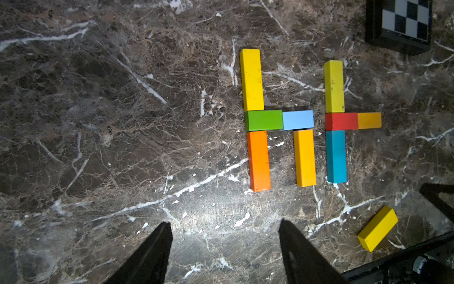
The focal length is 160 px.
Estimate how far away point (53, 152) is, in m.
0.200
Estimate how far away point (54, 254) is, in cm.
19.8
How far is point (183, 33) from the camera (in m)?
0.240
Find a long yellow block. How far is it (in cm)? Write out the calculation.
Position in the image: (334, 103)
Opposite edges: (333, 60), (335, 112)
Span in the image = sqrt((335 - 333)^2 + (112 - 60)^2) = 52 px
Actual span ≈ 8.9 cm
Depth = focal length * actual span / span in the image = 160 * 8.9 / 52 = 27.4 cm
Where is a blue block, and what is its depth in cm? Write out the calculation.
Position in the image: (336, 156)
Opposite edges: (326, 157), (346, 156)
Span in the image = sqrt((346 - 326)^2 + (157 - 156)^2) = 20 px
Actual span ≈ 3.5 cm
Depth = focal length * actual span / span in the image = 160 * 3.5 / 20 = 28.0 cm
